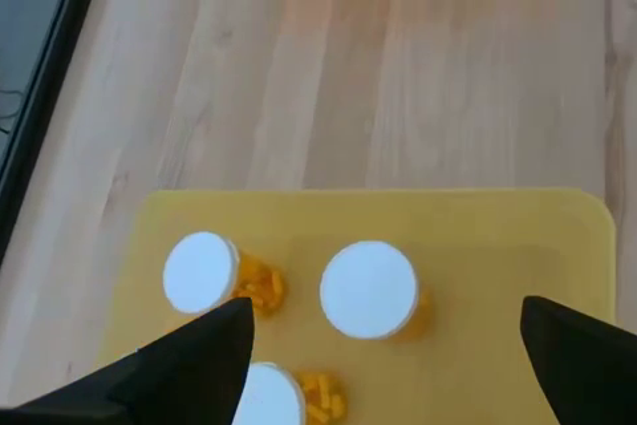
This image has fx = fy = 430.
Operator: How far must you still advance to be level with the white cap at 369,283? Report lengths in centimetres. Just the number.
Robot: 7.8
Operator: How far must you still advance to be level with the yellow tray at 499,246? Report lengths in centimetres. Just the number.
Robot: 13.1
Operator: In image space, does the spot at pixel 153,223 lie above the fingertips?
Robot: yes
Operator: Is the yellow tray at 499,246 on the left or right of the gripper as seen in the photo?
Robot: right
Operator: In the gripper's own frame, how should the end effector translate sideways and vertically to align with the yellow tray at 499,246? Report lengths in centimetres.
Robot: 7.3 to the right and 2.9 down
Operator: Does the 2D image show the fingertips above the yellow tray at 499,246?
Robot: no
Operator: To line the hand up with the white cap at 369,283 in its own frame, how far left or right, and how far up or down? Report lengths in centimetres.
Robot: 0.2 to the left and 2.7 down
